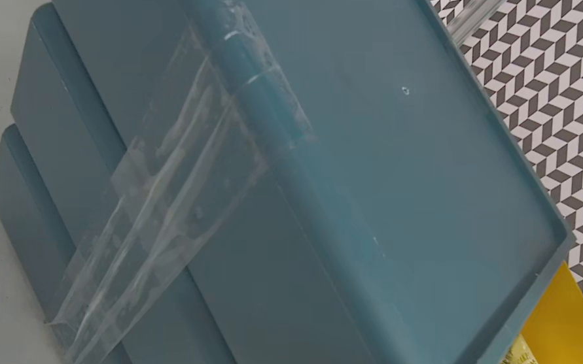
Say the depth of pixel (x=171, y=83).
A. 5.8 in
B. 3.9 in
A
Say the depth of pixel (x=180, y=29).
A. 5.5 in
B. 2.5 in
A
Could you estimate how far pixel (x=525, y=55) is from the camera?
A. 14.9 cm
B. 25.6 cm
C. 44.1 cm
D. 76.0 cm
D
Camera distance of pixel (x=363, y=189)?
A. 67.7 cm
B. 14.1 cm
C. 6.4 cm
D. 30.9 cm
B
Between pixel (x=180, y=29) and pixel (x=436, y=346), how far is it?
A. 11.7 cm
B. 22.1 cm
A
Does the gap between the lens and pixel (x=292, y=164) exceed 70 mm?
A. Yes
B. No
A
